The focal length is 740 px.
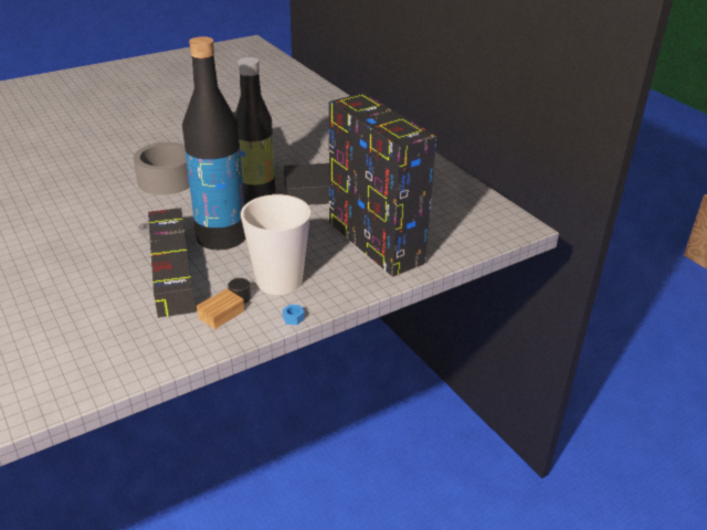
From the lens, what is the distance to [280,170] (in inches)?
51.33

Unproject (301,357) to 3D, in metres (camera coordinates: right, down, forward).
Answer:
(-0.131, 0.231, 1.866)

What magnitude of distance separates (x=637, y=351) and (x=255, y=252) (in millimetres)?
1283

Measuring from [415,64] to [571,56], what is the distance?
1.383ft

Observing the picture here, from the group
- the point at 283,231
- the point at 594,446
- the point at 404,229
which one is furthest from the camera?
the point at 594,446

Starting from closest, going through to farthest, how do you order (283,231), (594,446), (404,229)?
1. (283,231)
2. (404,229)
3. (594,446)

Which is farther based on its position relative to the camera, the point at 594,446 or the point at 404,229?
the point at 594,446

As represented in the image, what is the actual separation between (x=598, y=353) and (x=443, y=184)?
859 millimetres

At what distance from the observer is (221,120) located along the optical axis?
99.6 cm

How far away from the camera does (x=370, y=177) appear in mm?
1017

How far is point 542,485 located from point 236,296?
2.965 ft

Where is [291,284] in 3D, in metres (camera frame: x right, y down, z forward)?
(-0.085, 0.026, 1.012)

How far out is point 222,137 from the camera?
3.287 feet

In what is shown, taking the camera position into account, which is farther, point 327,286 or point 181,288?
point 327,286

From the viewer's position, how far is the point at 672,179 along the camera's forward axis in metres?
2.647

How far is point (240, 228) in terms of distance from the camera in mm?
1101

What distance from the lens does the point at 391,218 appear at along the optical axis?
3.299 ft

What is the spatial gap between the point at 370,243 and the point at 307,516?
685 mm

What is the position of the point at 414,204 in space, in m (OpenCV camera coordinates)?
(0.083, -0.081, 1.004)

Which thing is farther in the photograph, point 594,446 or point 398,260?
point 594,446

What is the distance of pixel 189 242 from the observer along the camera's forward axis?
1118mm

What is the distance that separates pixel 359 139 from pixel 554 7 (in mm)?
410

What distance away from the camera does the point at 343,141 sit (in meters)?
1.050
